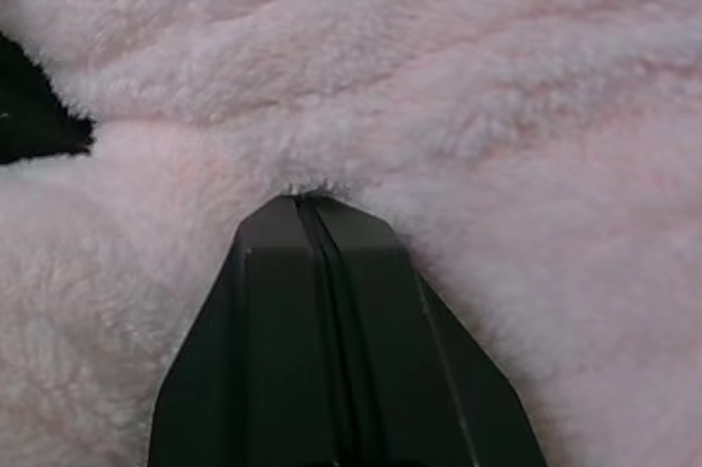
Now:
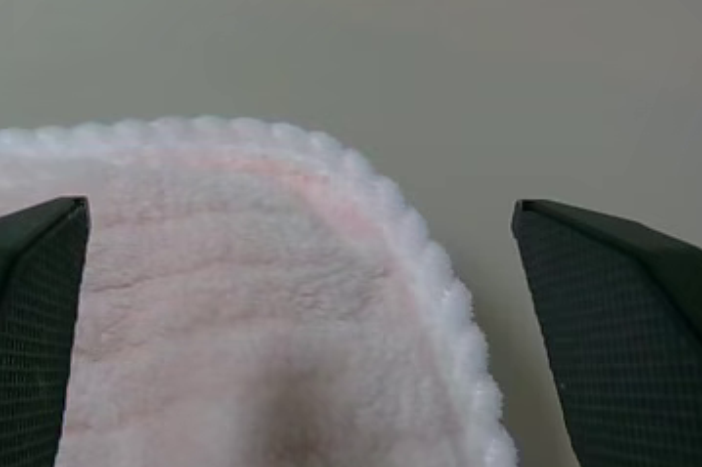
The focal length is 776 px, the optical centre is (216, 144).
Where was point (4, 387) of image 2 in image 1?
on the gripper
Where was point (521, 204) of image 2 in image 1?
on the gripper
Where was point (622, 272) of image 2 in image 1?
on the gripper
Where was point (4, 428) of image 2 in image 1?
on the gripper
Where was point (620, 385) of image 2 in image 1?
on the gripper
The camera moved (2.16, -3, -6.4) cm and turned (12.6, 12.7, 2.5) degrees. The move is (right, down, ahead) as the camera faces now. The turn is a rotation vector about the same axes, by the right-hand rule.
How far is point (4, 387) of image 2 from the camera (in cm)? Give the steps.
Match in image 1: it moves with the camera, so can't triangulate
Depth by eye ≈ 6.8 cm
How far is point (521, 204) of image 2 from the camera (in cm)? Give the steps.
Match in image 1: it moves with the camera, so can't triangulate
Depth by eye ≈ 10.1 cm
